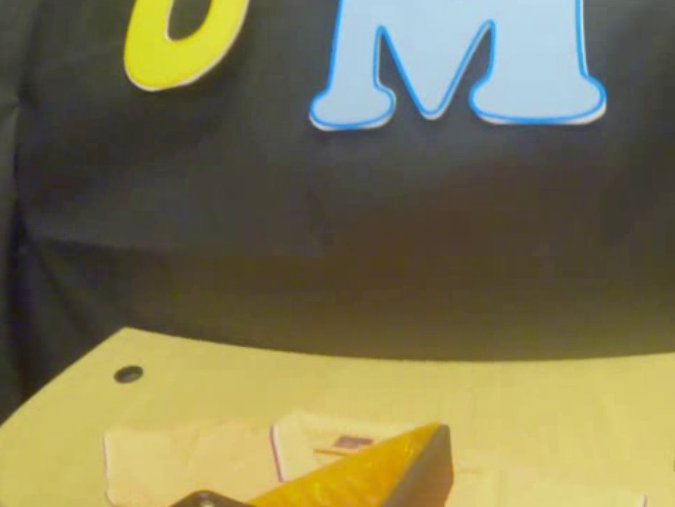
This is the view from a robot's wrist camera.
**Question:** camera to the surface at (302, 87) distance pls
(A) 1.31 meters
(B) 2.18 meters
(C) 0.47 meters
(D) 0.79 meters
**Answer:** C

**Question:** camera to the surface at (566, 323) distance pls
(A) 0.88 meters
(B) 0.16 meters
(C) 0.50 meters
(D) 0.28 meters
**Answer:** C

**Question:** camera to the surface at (354, 196) distance pls
(A) 0.25 meters
(B) 0.35 meters
(C) 0.50 meters
**Answer:** C

**Question:** camera to the surface at (545, 143) distance pls
(A) 0.40 meters
(B) 0.23 meters
(C) 0.68 meters
**Answer:** A

